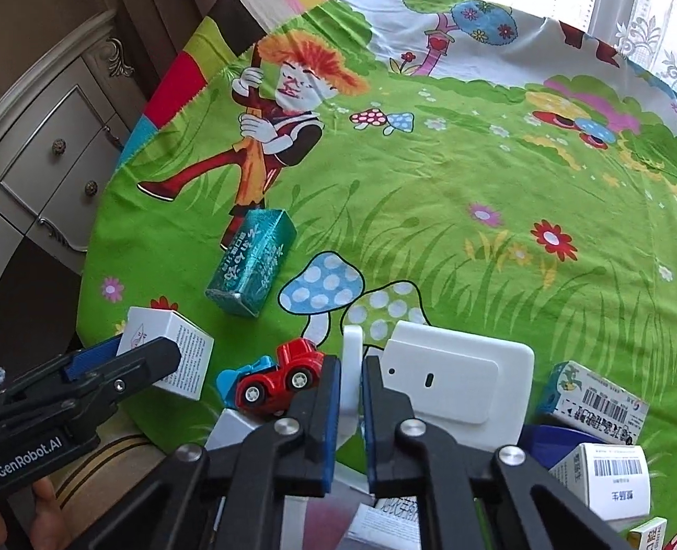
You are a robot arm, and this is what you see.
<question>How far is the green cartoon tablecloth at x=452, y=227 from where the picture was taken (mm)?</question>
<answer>approx. 216 mm</answer>
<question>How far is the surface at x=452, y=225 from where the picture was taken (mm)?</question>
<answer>approx. 216 mm</answer>
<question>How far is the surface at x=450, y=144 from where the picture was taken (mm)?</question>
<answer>approx. 257 mm</answer>
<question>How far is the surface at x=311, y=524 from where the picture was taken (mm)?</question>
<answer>approx. 116 mm</answer>
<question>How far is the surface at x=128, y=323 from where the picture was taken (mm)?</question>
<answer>approx. 157 mm</answer>
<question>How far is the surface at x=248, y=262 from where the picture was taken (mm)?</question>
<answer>approx. 190 mm</answer>
